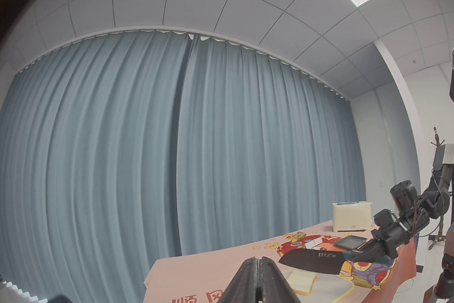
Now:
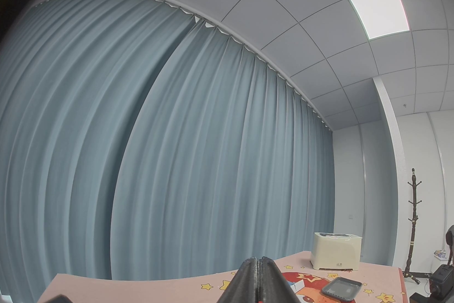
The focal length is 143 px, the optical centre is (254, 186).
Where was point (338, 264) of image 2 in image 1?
[352, 226]
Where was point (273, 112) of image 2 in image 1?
[286, 100]
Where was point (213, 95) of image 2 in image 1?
[229, 103]
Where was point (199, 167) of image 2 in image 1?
[234, 166]
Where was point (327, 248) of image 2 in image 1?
[342, 215]
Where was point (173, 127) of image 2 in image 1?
[206, 140]
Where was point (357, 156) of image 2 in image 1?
[378, 121]
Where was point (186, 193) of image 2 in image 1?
[228, 189]
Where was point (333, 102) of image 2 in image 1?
[342, 72]
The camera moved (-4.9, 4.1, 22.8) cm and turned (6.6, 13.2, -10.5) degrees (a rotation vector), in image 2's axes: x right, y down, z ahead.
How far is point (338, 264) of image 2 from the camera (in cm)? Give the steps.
In image 1: (352, 226)
Lens distortion: too large to triangulate
Depth ≈ 54.9 cm
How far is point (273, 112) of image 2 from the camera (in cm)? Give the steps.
In image 1: (286, 100)
Lens distortion: too large to triangulate
Depth ≈ 153.9 cm
